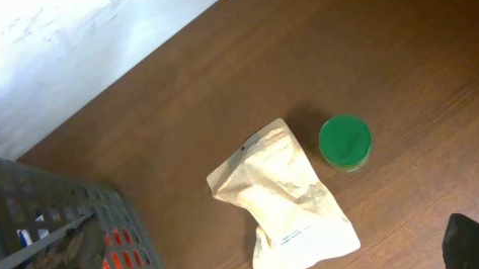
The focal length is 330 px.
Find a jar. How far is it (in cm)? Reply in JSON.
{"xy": [345, 142], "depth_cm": 41.4}
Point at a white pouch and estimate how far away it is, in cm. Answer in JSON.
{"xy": [285, 203], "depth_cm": 44.9}
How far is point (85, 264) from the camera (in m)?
0.083
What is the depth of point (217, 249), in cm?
49.6
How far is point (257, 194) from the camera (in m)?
0.456
